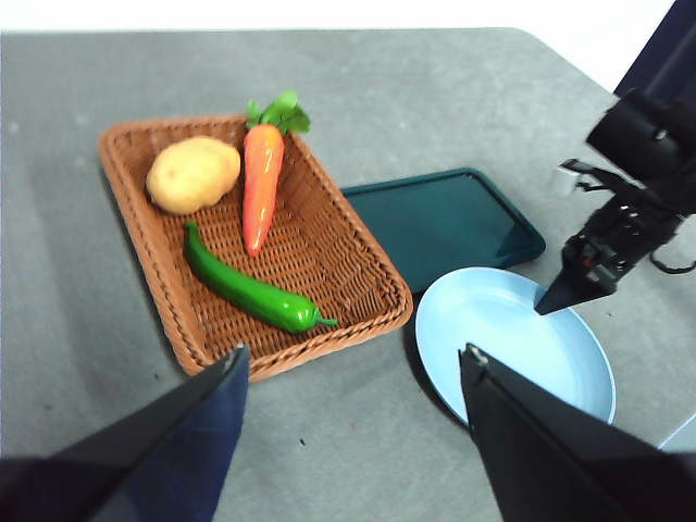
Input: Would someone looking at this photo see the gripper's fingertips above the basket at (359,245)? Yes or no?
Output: No.
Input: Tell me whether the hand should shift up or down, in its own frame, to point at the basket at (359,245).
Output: down
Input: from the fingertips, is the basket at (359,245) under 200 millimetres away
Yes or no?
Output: No.
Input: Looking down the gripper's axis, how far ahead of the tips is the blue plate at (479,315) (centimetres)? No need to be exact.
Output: 34
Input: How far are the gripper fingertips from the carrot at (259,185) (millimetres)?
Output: 370
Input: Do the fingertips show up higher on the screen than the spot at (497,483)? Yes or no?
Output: Yes.
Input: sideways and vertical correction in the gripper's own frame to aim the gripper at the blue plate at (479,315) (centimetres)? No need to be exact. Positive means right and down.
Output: (13, 16)
